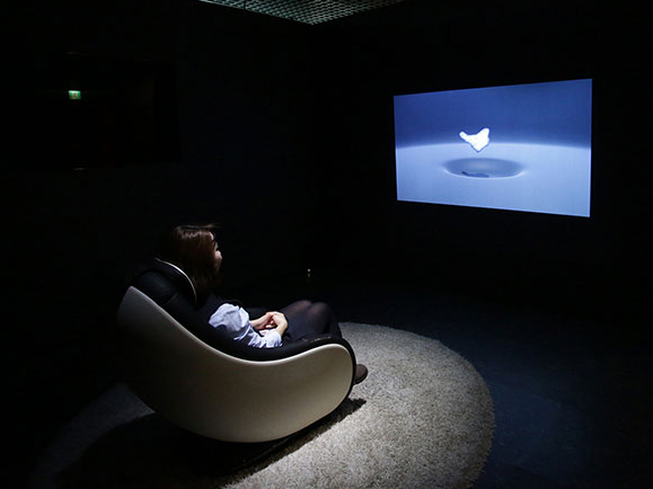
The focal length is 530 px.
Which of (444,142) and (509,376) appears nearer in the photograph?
(509,376)

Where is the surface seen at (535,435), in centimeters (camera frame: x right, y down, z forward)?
(106, 97, 268)

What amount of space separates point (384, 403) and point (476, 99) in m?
2.84

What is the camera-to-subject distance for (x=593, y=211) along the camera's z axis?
4.03m

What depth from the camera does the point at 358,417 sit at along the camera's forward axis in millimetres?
2892

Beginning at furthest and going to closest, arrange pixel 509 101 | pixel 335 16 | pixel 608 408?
pixel 335 16
pixel 509 101
pixel 608 408

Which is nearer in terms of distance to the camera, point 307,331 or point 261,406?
point 261,406

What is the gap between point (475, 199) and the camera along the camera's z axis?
476 cm

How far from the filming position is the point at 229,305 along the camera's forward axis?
2557 millimetres

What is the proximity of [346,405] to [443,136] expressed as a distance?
2.84 meters

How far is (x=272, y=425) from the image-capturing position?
2.48 m

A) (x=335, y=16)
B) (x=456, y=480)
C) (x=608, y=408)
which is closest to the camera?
(x=456, y=480)

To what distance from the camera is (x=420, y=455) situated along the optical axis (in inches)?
99.5

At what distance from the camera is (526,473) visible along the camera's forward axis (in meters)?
2.38

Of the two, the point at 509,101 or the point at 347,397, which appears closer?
the point at 347,397

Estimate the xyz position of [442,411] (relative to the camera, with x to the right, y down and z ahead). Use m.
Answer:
(0.64, 0.92, 2.90)

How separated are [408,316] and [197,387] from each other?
2.57 m

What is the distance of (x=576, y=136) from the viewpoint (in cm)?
399

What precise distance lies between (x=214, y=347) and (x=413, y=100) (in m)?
3.61

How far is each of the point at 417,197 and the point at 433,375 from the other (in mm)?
2324

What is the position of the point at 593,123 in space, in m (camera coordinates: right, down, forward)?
(2.00, -0.91, 3.92)

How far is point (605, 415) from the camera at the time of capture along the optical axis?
2.83m

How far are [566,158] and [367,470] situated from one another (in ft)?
9.49
